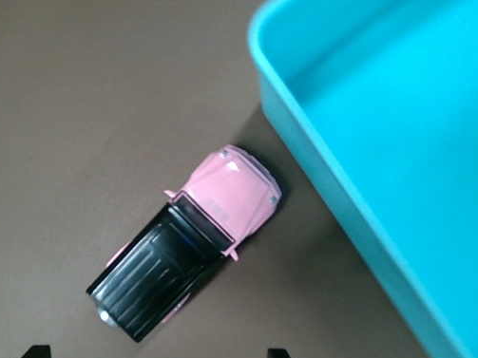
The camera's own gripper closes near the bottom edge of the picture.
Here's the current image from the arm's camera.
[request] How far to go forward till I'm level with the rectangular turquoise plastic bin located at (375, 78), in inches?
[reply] 2.9 inches
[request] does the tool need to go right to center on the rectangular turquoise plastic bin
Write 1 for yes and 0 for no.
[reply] 1
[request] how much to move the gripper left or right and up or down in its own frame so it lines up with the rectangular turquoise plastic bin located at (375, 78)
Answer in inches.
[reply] 5.0 inches right, 5.5 inches up
